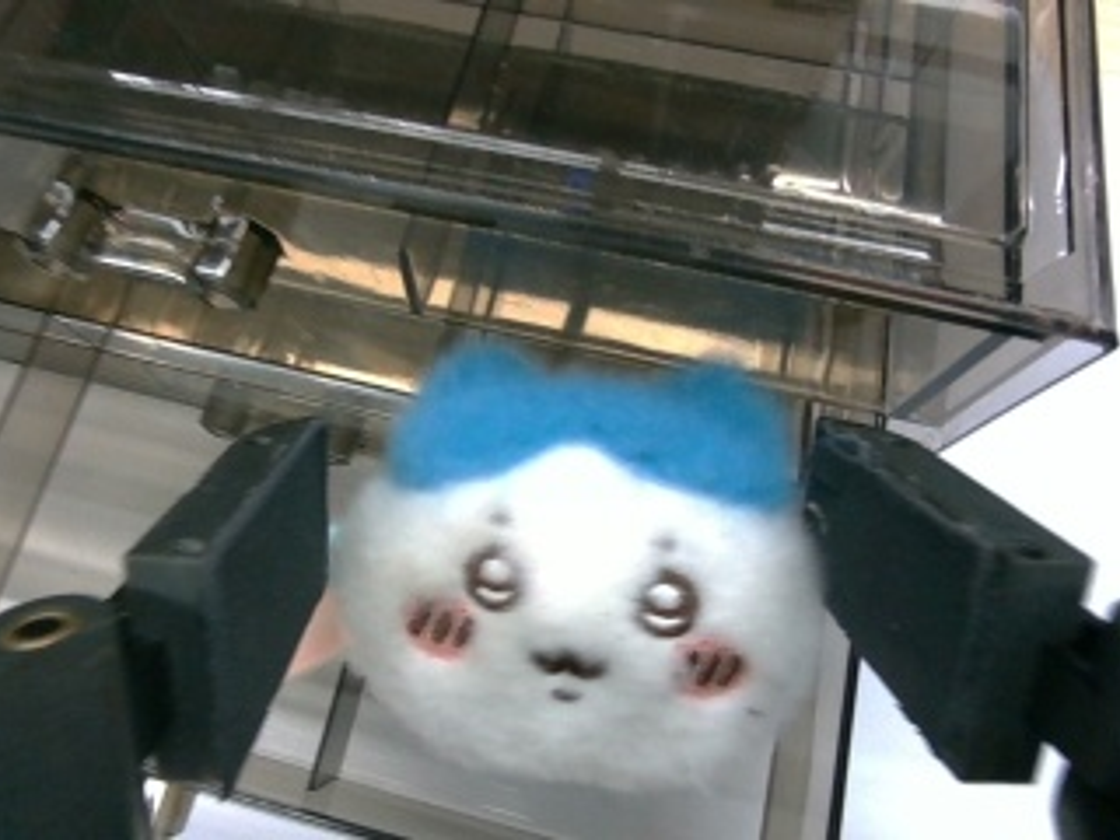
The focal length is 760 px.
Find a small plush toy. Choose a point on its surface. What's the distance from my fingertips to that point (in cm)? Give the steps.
Where the fingertips would meet: at (562, 463), depth ≈ 11.2 cm
Small plush toy: at (579, 568), depth ≈ 7.6 cm
Ahead = object depth - fingertip depth = 7.6 - 11.2 = -3.6 cm
Right of the fingertips ≈ -0.1 cm
Down from the fingertips ≈ 0.8 cm
Total distance = √(ahead² + right² + down²) = √((-3.6)² + (-0.1)² + 0.8²) = 3.7 cm
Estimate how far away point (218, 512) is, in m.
0.070
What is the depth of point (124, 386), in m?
0.190
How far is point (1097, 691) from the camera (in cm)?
6.0
